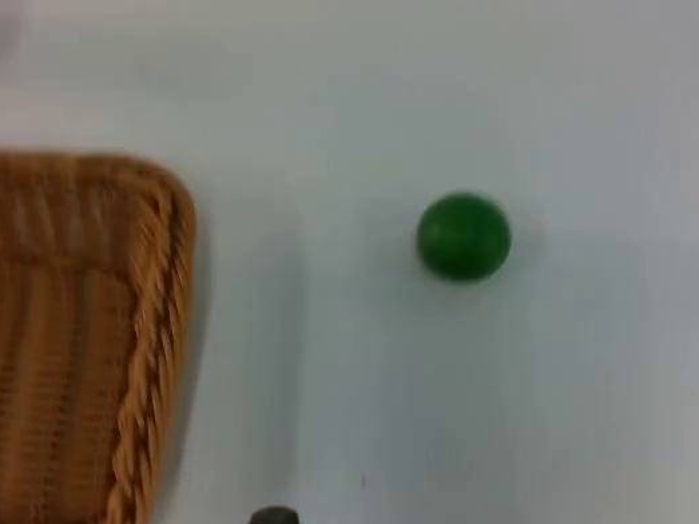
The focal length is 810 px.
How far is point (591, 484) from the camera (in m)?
0.37
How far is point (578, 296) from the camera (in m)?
0.40
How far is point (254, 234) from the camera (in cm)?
41.6
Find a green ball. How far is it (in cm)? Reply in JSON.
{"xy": [464, 230], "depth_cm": 37.7}
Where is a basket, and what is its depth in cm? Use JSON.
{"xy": [51, 259], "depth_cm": 39.5}
